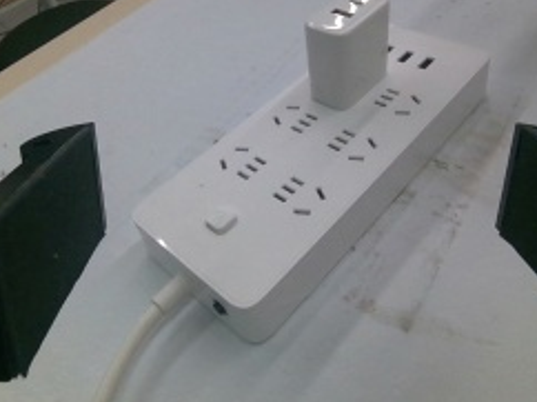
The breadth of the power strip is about 9 centimeters.
